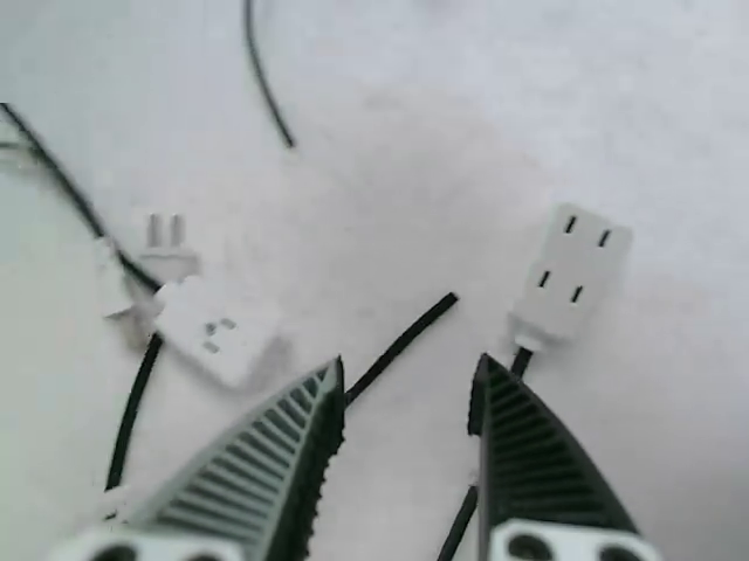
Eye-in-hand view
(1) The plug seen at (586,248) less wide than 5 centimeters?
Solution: Yep
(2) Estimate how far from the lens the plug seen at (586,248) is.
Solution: Approx. 19.1 centimeters
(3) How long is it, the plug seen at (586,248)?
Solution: Approx. 5.2 centimeters
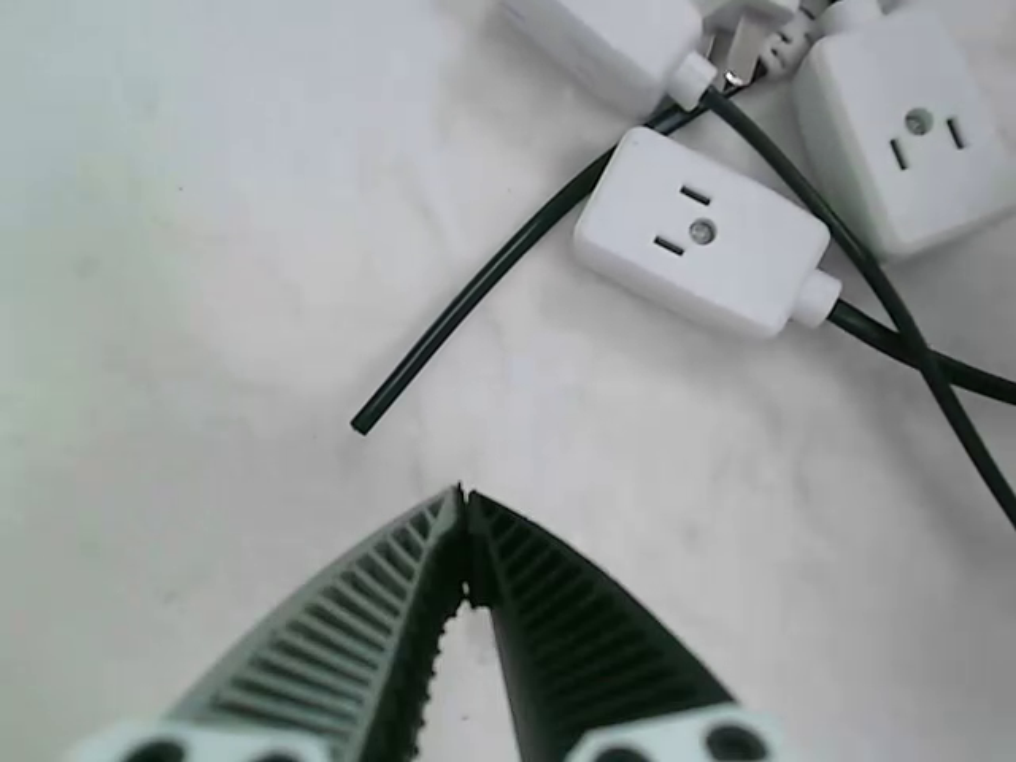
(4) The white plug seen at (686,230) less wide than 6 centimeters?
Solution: Yep
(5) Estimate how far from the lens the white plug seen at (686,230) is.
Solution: Approx. 14.3 centimeters
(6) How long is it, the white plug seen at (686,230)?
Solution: Approx. 5.3 centimeters
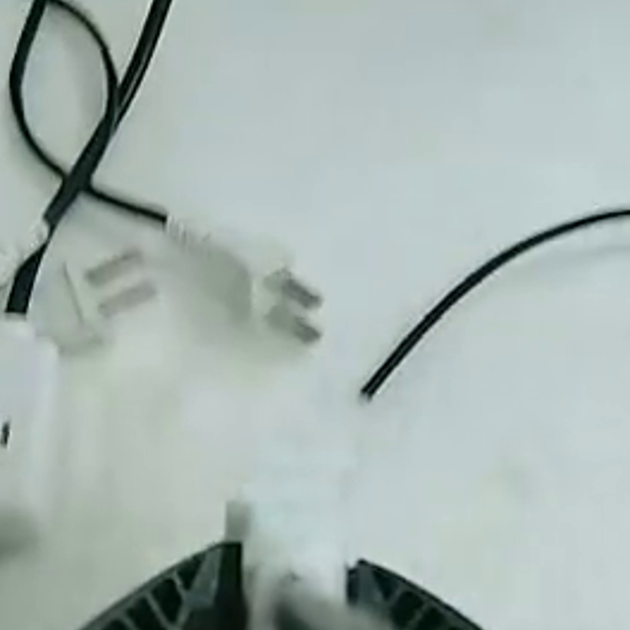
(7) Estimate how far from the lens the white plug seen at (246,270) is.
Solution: Approx. 29.4 centimeters
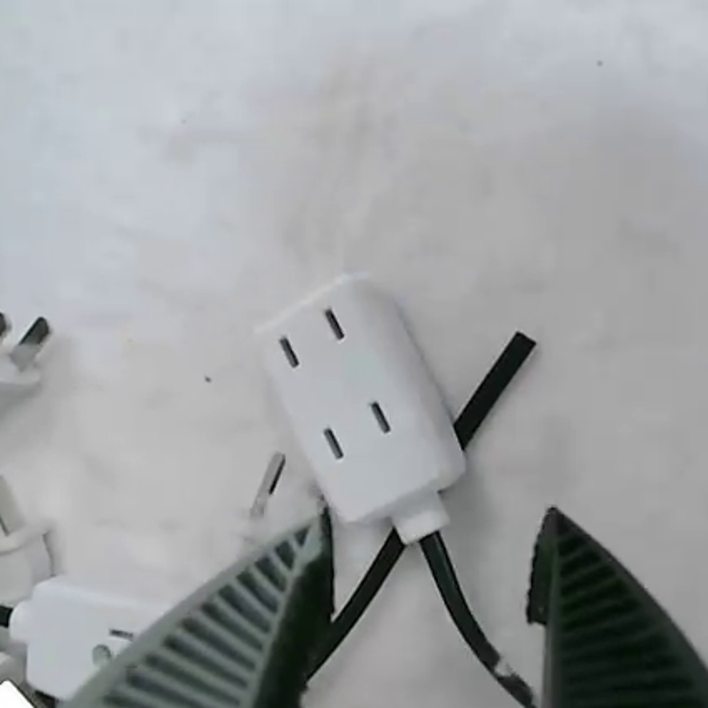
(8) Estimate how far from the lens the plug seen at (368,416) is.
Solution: Approx. 16.5 centimeters
